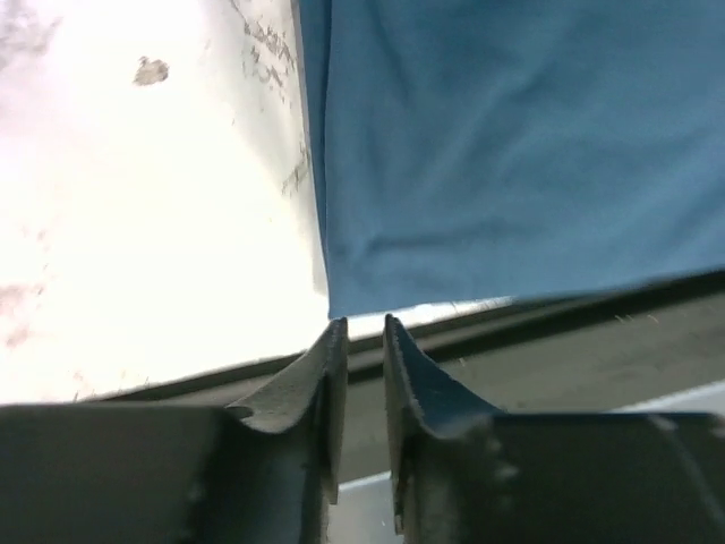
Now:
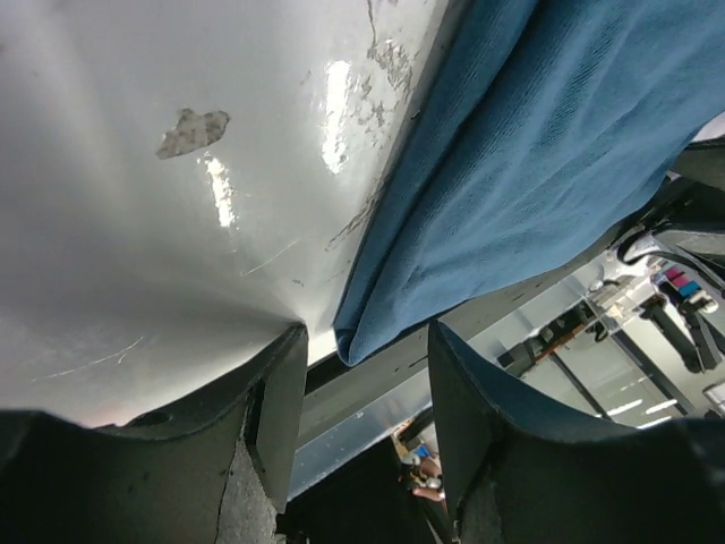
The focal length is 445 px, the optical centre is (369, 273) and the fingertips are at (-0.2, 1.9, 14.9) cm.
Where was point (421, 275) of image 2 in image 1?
[382, 245]
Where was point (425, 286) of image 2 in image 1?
[395, 260]
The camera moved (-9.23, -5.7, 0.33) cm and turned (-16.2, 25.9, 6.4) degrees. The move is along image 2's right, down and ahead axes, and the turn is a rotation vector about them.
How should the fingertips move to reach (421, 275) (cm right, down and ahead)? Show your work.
Same point in image 1: (382, 245)
Lens distortion: small
Without the rotation = (382, 245) rotated by (16.2, -25.9, -6.4) degrees = (149, 112)
Disparity in x = 149 - 421 = -272 px
Pixels from centre = 149 - 369 = -220 px
Depth = (focal length × move right - pixels from centre × move ahead) / disparity = (445 × (-9.23) - (-220) × 0.33) / (-272) = (-4107.35 - (-72.6)) / (-272) = -4034.75 / (-272) = 14.8 cm
Right of the camera = (x - centre x) × depth / focal length = (421 - 369) × 14.8 / 445 = 1.7 cm
Down from the camera = (y - centre y) × depth / focal length = (275 - 273) × 14.8 / 445 = 0.1 cm
From the fingertips = (right, down, depth) - fingertips = (1.7, 0.1, 14.8) - (-0.2, 1.9, 14.9) = (1.9, -1.8, -0.1) cm
Would the fingertips close on that exact spot? maybe
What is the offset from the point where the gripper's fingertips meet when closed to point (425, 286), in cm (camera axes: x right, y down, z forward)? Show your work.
Same point in image 1: (395, 260)
Lens distortion: small
Without the rotation = (395, 260) rotated by (16.2, -25.9, -6.4) degrees = (169, 130)
Disparity in x = 169 - 425 = -256 px
Pixels from centre = 169 - 369 = -200 px
Depth = (focal length × move right - pixels from centre × move ahead) / disparity = (445 × (-9.23) - (-200) × 0.33) / (-256) = (-4107.35 - (-66)) / (-256) = -4041.35 / (-256) = 15.8 cm
Right of the camera = (x - centre x) × depth / focal length = (425 - 369) × 15.8 / 445 = 2.0 cm
Down from the camera = (y - centre y) × depth / focal length = (286 - 273) × 15.8 / 445 = 0.5 cm
From the fingertips = (right, down, depth) - fingertips = (2.0, 0.5, 15.8) - (-0.2, 1.9, 14.9) = (2.2, -1.4, 0.9) cm
Would the fingertips close on that exact spot? no
